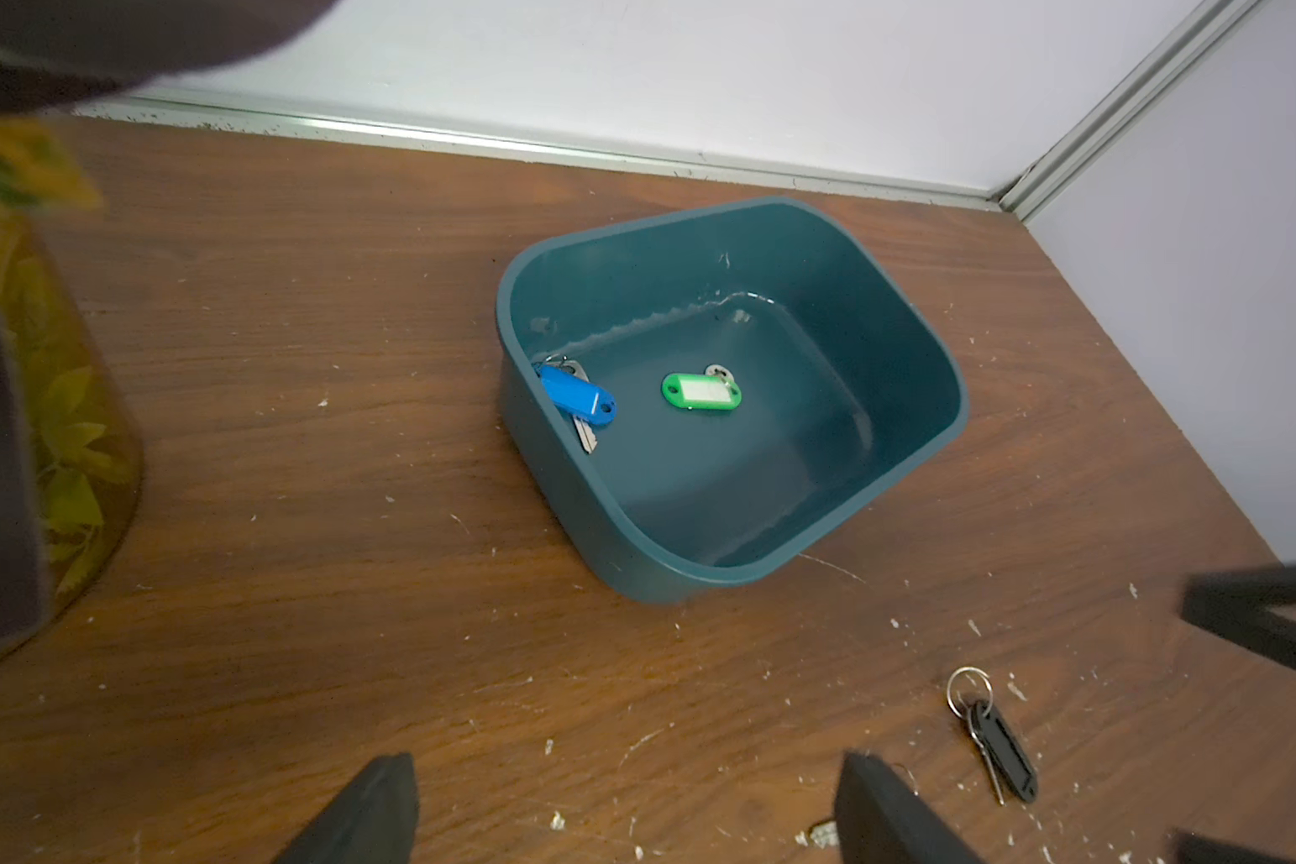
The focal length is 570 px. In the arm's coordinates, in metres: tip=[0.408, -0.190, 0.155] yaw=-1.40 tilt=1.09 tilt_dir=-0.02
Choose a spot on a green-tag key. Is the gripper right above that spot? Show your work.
Green-tag key: at (700, 389)
Going straight down, the gripper lands at: (484, 810)
Error right in the image ≈ 0.098 m
Error up in the image ≈ 0.196 m
Image right, in the arm's axes = (cos(yaw), sin(yaw)) = (cos(-1.40), sin(-1.40)) = (0.170, -0.985)
Image up, in the arm's axes = (-sin(yaw), cos(yaw)) = (0.985, 0.170)
Move = error right × image right + error up × image up = 0.098 × (0.170, -0.985) + 0.196 × (0.985, 0.170) = (0.210, -0.063) m
Goal = tip + move = (0.408, -0.190) + (0.210, -0.063) = (0.618, -0.253) m
Length of the move = √(0.210² + (-0.063)²) = 0.219 m
Lined up (within 0.02 m)? 0.219 ≥ 0.02, so no
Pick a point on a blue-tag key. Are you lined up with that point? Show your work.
Blue-tag key: at (578, 397)
Going straight down, the gripper lands at: (484, 810)
Error right in the image ≈ 0.025 m
Error up in the image ≈ 0.171 m
Image right, in the arm's axes = (cos(yaw), sin(yaw)) = (cos(-1.40), sin(-1.40)) = (0.170, -0.985)
Image up, in the arm's axes = (-sin(yaw), cos(yaw)) = (0.985, 0.170)
Move = error right × image right + error up × image up = 0.025 × (0.170, -0.985) + 0.171 × (0.985, 0.170) = (0.173, 0.004) m
Goal = tip + move = (0.408, -0.190) + (0.173, 0.004) = (0.581, -0.186) m
Length of the move = √(0.173² + 0.004²) = 0.173 m
Lined up (within 0.02 m)? 0.173 ≥ 0.02, so no
